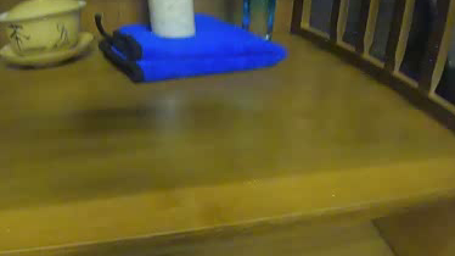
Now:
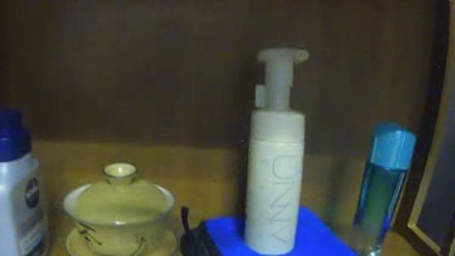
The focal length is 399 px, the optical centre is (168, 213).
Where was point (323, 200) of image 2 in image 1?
[219, 8]
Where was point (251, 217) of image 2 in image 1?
[153, 12]
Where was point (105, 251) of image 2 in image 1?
[33, 45]
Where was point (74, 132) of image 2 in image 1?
out of view
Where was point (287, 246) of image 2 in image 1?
[188, 31]
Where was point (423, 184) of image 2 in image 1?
out of view
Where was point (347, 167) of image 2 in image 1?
out of view
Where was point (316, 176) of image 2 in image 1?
out of view
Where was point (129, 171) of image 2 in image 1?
out of view
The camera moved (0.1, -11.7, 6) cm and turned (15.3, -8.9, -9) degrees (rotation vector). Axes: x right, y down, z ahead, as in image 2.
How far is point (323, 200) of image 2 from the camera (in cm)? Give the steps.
Same point in image 1: (219, 8)
Lens distortion: too large to triangulate
Depth by eye ≈ 38.8 cm
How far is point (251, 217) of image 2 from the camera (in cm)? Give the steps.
Same point in image 1: (153, 12)
Lens distortion: too large to triangulate
Depth by eye ≈ 29.9 cm
